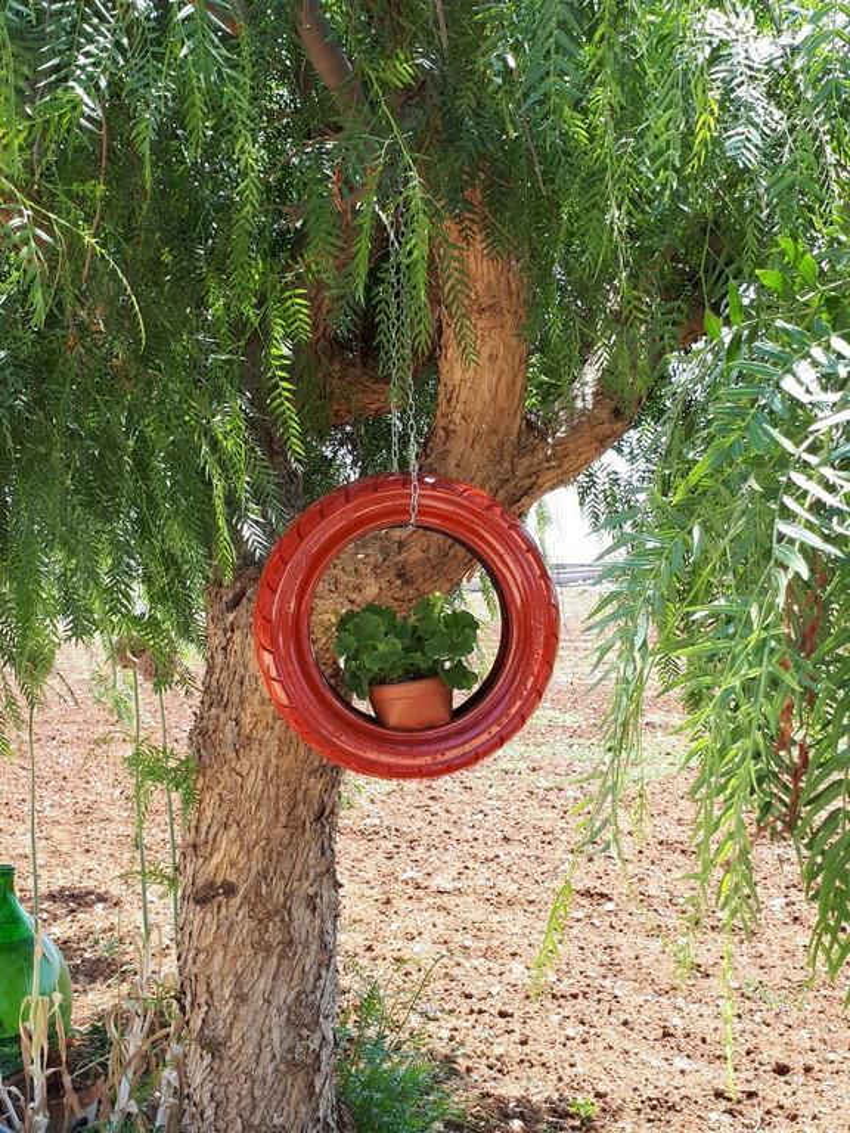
**which of the metal chain at (402,365) and the tree trunk at (256,903) does the camera see from farther away**
tree trunk

**Given the surface at (238,891) and the surface at (201,350), return the one closer to the camera.**
surface at (201,350)

**whether the surface at (325,34) is farther from the viewer than the terracotta flower pot at (412,704)
(Y/N)**
N

**How far is the red tire at (313,685) from where the picture was taken (feet)? A rough figure will do.**
11

**Please tell me the depth of the surface at (92,391) as seen from the camera. Answer in feet. A rough figure will do.**
11

**How far do you reckon the terracotta flower pot at (412,704) is from the tree trunk at (256,903) (feet)? A rough figure will do.**
3

